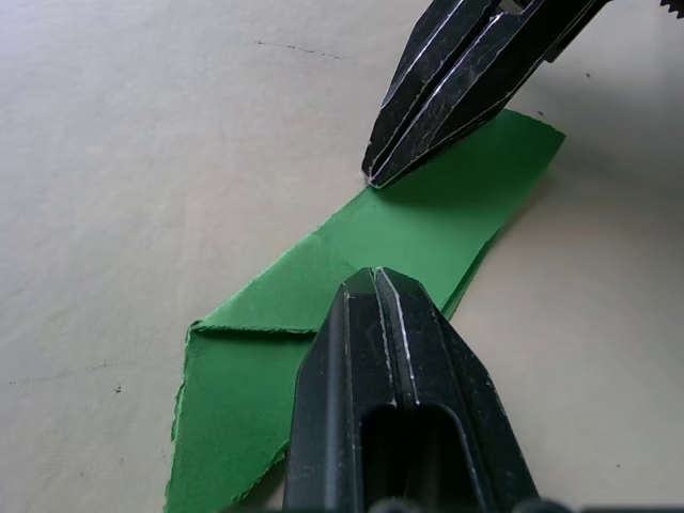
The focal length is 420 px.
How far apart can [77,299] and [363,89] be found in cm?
10.3

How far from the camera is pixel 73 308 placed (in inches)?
3.69

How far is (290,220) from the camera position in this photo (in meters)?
0.110

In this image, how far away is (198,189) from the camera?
112 mm

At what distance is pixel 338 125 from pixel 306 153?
0.60 inches

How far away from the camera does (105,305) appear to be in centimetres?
9.4

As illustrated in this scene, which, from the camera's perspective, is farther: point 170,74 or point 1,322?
point 170,74

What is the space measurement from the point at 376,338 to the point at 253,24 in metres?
0.132

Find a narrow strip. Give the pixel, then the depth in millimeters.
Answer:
(428, 230), 113 millimeters

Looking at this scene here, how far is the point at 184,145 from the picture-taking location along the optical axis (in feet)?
0.392

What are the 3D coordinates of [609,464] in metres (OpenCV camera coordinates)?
(0.058, 0.045, 0.090)

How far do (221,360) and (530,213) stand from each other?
3.62 inches

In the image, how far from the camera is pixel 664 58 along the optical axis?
0.158 meters

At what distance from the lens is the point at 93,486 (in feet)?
0.255

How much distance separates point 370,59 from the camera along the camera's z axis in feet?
0.478

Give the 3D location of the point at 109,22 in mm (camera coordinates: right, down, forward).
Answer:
(-80, -80, 142)

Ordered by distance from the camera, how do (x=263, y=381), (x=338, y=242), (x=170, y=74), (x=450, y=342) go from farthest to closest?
(x=170, y=74), (x=338, y=242), (x=263, y=381), (x=450, y=342)

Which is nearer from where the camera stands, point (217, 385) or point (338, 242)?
point (217, 385)
